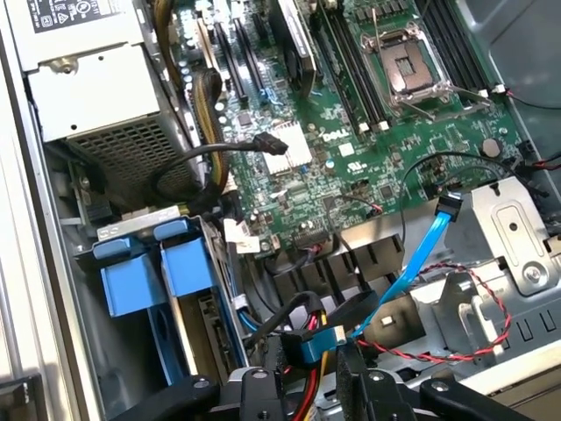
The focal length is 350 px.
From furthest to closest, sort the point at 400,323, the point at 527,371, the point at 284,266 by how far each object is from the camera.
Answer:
the point at 284,266 > the point at 400,323 > the point at 527,371

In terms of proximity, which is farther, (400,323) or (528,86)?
(528,86)

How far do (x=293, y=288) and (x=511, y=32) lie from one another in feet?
1.103

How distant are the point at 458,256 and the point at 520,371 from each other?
132 millimetres

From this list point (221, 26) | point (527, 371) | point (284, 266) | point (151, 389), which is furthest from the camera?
point (221, 26)

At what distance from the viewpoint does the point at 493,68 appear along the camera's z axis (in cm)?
37.1

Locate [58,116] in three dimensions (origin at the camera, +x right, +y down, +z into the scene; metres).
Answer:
(-0.119, -0.053, 0.183)

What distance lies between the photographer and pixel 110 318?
0.622ft

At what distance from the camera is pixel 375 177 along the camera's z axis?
1.133 ft

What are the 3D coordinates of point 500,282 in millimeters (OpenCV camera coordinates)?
(161, 50, 249)

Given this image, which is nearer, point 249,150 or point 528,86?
point 249,150

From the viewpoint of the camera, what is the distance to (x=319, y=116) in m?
0.354

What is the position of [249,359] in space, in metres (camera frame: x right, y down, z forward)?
(-0.016, 0.078, 0.185)

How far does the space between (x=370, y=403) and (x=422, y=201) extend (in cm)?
29.6

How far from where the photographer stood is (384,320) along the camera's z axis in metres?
0.238

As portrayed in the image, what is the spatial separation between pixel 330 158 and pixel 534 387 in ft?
0.782

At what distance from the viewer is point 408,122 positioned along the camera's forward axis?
1.180 feet

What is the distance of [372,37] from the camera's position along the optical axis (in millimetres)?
375

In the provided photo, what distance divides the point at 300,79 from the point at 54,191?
0.216 meters

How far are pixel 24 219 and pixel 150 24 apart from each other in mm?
225

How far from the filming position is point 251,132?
13.60 inches

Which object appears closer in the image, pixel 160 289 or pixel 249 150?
pixel 160 289

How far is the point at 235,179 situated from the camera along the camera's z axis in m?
0.335
